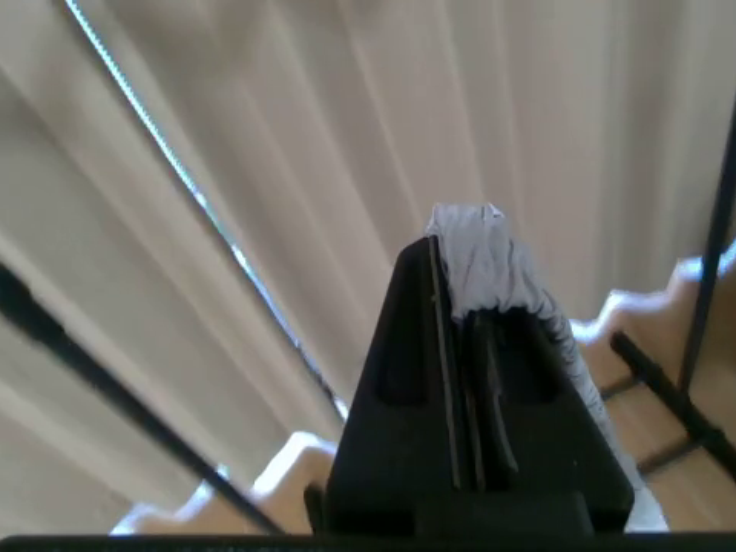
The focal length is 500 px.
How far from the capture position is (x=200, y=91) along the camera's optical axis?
63.0 cm

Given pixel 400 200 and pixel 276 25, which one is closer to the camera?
pixel 276 25

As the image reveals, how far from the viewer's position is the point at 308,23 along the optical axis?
611mm

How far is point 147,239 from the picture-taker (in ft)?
2.48

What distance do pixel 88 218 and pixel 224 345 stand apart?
12.56 inches

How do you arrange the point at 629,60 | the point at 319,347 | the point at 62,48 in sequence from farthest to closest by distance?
the point at 319,347
the point at 629,60
the point at 62,48

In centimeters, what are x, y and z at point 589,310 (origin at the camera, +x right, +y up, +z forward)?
(49.1, -7.6, 106.3)

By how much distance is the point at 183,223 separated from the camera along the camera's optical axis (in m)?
0.72

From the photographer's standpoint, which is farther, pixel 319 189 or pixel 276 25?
pixel 319 189

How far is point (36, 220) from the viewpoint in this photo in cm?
66.9

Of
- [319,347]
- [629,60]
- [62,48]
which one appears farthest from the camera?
[319,347]

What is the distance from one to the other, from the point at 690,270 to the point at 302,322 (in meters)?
0.90

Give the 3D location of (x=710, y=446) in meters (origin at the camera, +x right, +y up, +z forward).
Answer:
(0.636, -0.318, 0.866)

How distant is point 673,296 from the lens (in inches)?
43.36

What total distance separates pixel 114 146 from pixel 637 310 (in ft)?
3.50

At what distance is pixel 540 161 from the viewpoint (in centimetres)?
82.6

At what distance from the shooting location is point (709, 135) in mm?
874

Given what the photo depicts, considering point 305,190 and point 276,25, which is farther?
point 305,190

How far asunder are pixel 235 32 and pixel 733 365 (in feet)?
3.58

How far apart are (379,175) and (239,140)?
20.7 centimetres

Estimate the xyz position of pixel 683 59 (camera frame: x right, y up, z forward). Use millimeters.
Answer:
(499, 344, 743)

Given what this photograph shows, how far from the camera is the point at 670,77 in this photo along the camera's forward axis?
759mm

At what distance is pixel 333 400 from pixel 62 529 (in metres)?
0.65
